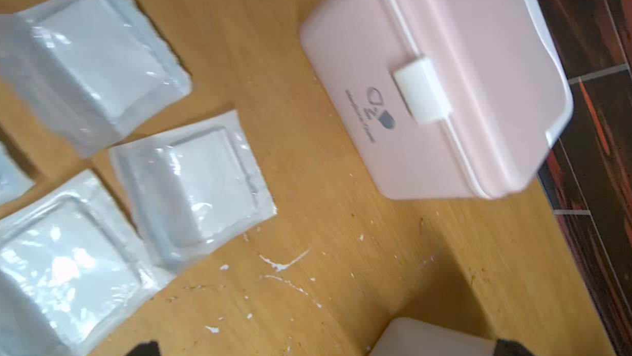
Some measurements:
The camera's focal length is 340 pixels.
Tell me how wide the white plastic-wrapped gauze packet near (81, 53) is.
9.9 centimetres
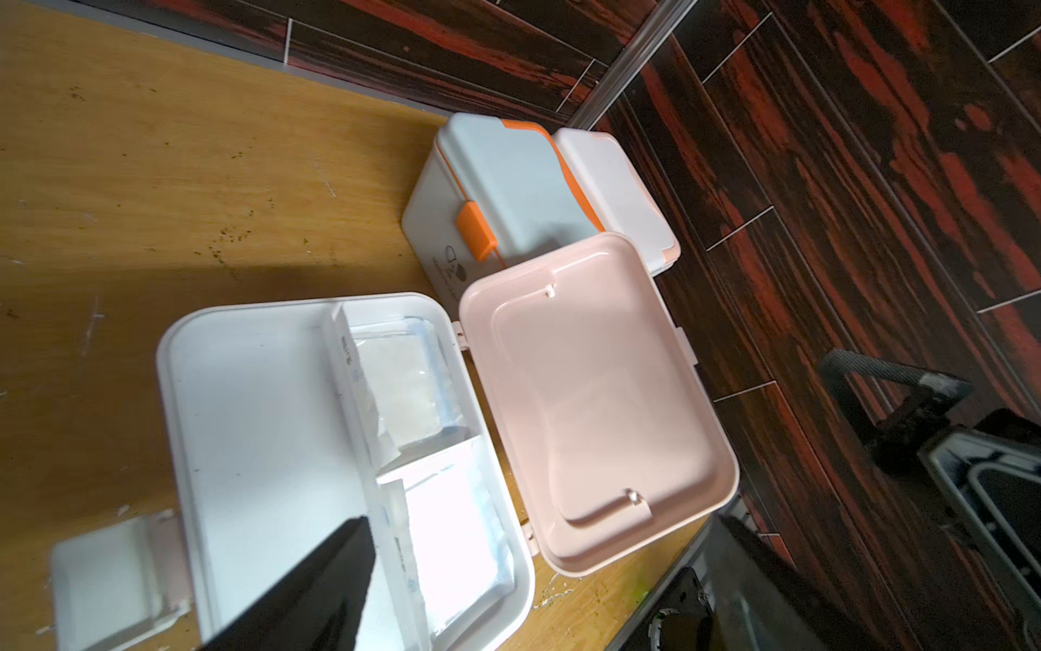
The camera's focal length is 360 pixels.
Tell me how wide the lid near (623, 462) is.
16.2 centimetres
